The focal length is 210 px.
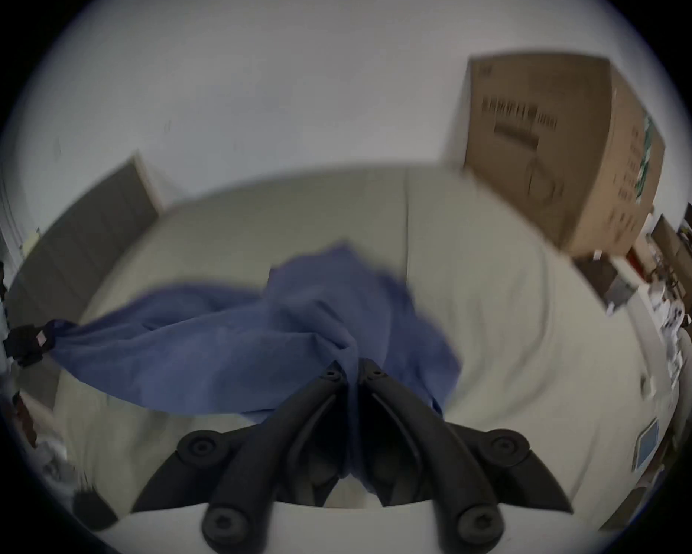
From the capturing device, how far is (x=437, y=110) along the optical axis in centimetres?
58.6

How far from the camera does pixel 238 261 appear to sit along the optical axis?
377mm

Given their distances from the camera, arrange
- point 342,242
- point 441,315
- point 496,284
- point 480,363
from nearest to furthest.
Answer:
point 480,363 → point 441,315 → point 496,284 → point 342,242

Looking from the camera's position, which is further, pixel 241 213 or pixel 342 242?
pixel 241 213

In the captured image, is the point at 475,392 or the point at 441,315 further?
the point at 441,315

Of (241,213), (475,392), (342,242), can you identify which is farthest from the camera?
(241,213)

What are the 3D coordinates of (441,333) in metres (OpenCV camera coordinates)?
(0.115, 0.068, 0.233)

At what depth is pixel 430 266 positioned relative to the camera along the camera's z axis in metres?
0.315

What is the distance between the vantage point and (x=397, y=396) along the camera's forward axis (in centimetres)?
7.3

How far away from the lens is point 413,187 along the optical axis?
53.4 cm

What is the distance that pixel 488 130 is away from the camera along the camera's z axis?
0.494m

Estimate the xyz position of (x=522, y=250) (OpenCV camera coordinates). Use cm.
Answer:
(35.4, -5.3, 32.3)

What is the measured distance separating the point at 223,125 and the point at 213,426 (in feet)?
3.087

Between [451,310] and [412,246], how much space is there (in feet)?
0.460

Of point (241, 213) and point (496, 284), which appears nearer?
point (496, 284)

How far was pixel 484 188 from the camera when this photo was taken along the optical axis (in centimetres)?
52.7

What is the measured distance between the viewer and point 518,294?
256 mm

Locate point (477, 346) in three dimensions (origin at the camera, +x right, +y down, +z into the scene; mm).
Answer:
(159, 84, 215)

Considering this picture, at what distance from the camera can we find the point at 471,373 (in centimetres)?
19.3

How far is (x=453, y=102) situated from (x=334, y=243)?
760 mm

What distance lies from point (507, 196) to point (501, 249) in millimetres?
321

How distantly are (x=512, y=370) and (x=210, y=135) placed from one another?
1111 mm

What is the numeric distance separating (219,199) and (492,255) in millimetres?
852
